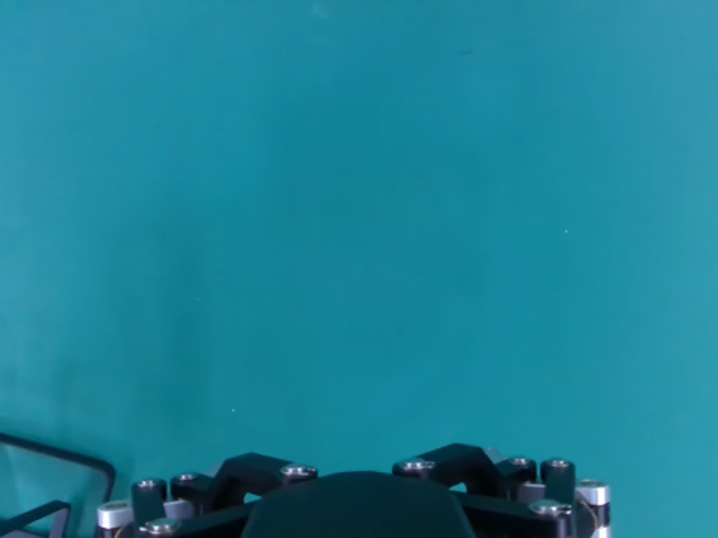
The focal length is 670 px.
Query: Give me the range from the camera to the spot at pixel (x=445, y=81).
Result: Approximately 44.2 cm.
Query: Along the viewing direction, how far away is the spot at pixel (x=325, y=79)?
Result: Approximately 44.1 cm.
Query: how far away is the spot at pixel (x=530, y=224) from the camera in this shot
Result: Approximately 44.2 cm.
Query: What's the depth to the spot at pixel (x=685, y=317)?
Result: Approximately 44.3 cm.
Query: What's the z-distance of the spot at pixel (x=240, y=396) from the camera?
Result: Approximately 43.8 cm.
Query: How far away does the spot at pixel (x=663, y=468) sit from the point where this was shot?
Result: Approximately 44.3 cm.
